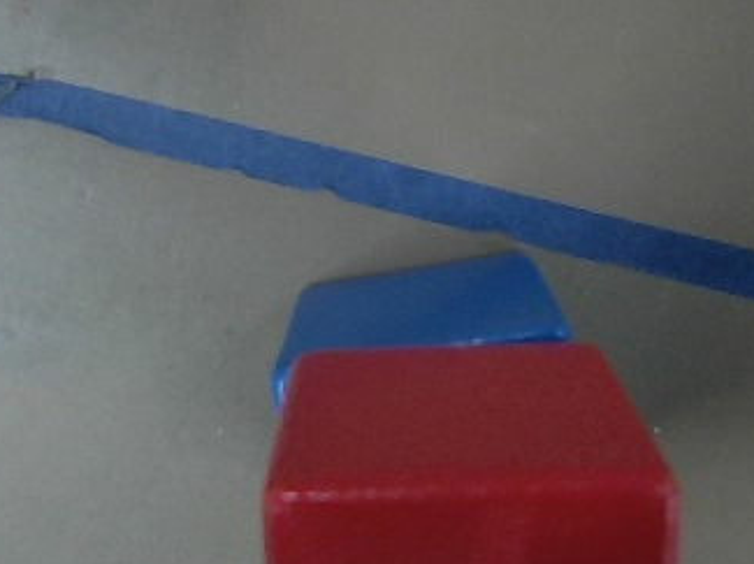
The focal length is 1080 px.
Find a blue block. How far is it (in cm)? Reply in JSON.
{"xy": [476, 302], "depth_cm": 19.5}
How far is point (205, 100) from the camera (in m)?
0.213
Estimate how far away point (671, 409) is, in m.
0.227
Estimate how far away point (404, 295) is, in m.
0.205
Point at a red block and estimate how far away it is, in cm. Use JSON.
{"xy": [472, 502], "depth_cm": 13.0}
